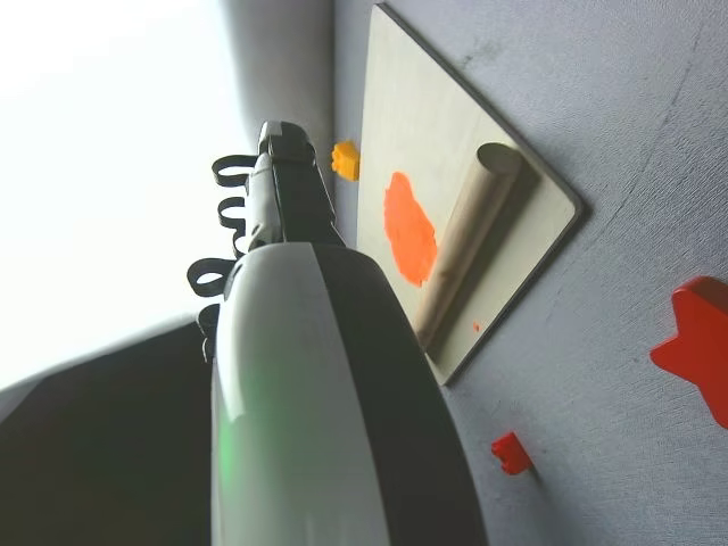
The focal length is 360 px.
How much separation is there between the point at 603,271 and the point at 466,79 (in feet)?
0.469

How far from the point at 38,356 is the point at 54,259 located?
0.711 feet

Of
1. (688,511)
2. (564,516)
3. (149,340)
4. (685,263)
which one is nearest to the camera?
(685,263)

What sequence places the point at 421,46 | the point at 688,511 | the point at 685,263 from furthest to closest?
1. the point at 421,46
2. the point at 688,511
3. the point at 685,263

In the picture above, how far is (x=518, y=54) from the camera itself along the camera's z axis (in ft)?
0.601

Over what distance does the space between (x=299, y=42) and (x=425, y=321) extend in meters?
0.301

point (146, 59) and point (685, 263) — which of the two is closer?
point (685, 263)

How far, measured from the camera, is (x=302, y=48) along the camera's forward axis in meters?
0.353

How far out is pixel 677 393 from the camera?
172 millimetres

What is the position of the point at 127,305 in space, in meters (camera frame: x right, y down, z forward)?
(-0.375, 0.004, 0.528)

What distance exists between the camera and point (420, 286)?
367mm

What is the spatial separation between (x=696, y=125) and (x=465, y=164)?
133mm

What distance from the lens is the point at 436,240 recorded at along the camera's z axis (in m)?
0.310

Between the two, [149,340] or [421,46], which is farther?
[149,340]

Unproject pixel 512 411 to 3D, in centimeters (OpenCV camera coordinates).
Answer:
(11.9, 9.6, 31.4)

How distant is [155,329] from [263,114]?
16.08 inches

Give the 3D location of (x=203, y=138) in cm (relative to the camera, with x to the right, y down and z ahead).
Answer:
(-19.2, -18.1, 38.7)

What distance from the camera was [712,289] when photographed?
0.455ft

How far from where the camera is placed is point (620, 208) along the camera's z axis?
0.545 feet

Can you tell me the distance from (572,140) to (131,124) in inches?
15.59

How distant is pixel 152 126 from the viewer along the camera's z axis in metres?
0.356

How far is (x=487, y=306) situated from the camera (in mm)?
280

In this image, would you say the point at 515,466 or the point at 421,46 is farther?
the point at 515,466
